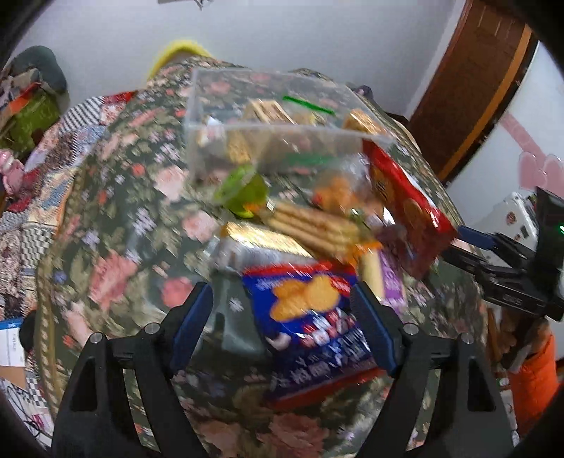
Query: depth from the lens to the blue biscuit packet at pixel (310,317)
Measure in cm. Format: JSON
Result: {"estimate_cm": 12.1}
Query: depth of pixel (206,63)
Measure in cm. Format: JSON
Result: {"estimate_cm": 46.5}
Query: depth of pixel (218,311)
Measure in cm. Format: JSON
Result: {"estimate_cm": 16.1}
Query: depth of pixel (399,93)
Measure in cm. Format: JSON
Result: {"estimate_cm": 159.9}
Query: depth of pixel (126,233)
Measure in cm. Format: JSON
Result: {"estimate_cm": 17.3}
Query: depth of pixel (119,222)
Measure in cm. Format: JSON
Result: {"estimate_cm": 17.6}
